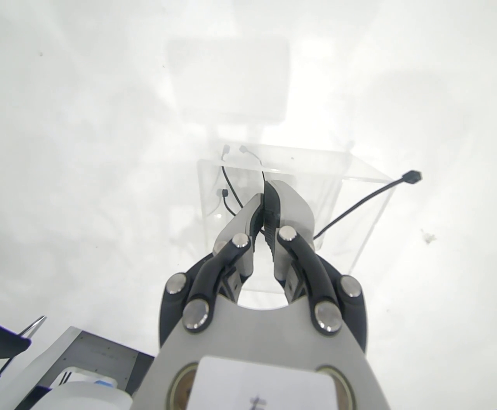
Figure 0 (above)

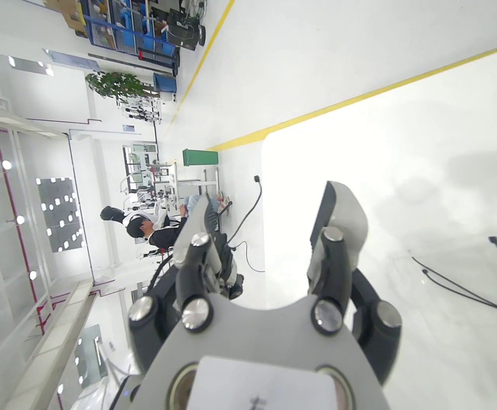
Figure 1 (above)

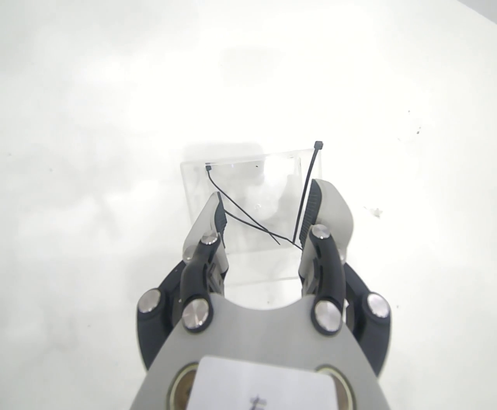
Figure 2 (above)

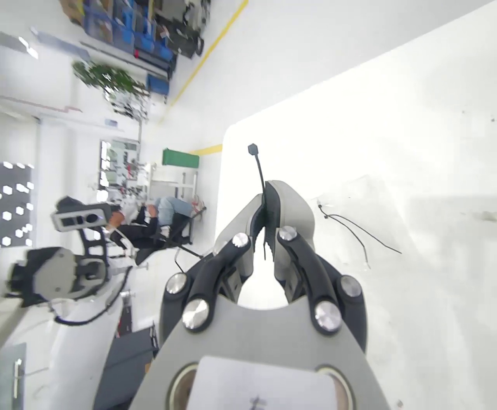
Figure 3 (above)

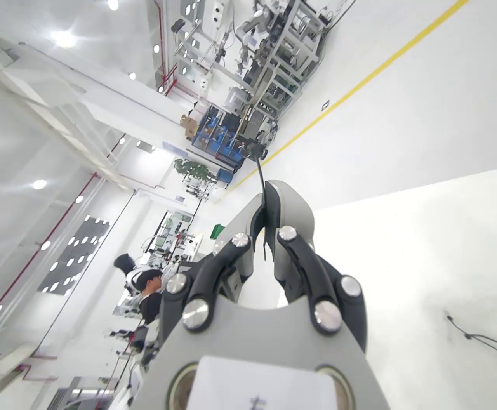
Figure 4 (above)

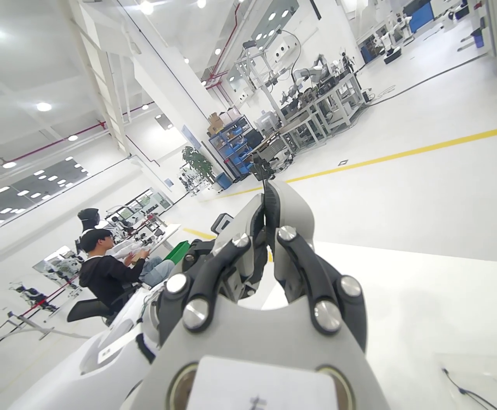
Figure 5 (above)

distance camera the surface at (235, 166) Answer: 526.7 cm
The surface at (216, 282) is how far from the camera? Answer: 7.0 cm
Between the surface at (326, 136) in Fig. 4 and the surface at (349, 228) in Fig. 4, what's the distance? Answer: 178.9 cm
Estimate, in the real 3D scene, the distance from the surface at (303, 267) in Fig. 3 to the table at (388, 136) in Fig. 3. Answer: 20.2 cm
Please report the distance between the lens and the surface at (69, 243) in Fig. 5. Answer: 496.7 cm
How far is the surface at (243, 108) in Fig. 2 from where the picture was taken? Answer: 14.7 cm
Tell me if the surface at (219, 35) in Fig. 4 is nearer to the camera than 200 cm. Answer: no
